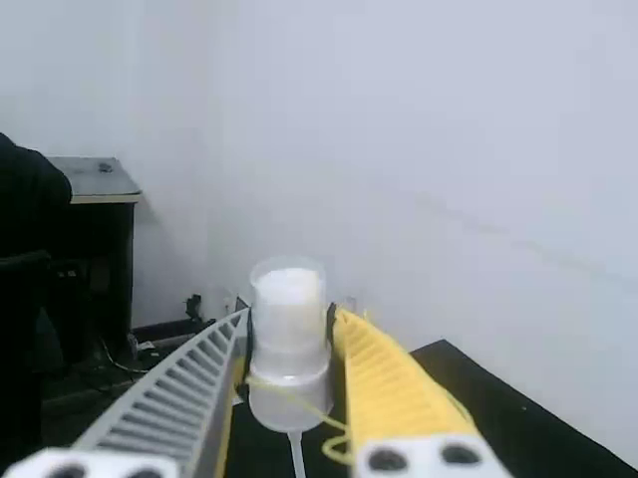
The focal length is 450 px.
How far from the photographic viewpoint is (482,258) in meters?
0.697

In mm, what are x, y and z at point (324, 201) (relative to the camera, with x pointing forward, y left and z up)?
(1015, -37, 70)

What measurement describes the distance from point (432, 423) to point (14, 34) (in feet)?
5.662

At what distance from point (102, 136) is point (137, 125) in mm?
131

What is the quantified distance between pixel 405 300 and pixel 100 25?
1.313m

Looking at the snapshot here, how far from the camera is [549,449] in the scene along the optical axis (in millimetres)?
603

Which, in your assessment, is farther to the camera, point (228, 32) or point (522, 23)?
point (228, 32)

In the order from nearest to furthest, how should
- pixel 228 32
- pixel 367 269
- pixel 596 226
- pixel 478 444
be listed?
pixel 478 444 < pixel 596 226 < pixel 367 269 < pixel 228 32

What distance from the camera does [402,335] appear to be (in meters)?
0.861

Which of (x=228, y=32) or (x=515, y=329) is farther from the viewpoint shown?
(x=228, y=32)

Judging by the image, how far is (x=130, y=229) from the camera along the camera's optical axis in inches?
64.13

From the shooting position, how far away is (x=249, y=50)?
1216mm

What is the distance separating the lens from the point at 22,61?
4.655 ft

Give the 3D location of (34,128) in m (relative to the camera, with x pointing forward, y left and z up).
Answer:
(1.492, 0.897, 0.341)

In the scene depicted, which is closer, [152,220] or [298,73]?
[298,73]

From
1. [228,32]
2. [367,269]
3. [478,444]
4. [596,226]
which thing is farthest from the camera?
[228,32]

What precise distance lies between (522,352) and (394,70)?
19.99 inches

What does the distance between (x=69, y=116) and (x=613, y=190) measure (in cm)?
154.9

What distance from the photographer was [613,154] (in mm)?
543

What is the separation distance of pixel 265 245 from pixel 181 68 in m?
0.703

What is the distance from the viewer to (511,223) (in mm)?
653

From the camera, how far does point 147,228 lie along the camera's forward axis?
1670mm

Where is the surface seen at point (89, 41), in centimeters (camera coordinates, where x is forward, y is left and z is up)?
(146.6, 70.4, 61.8)
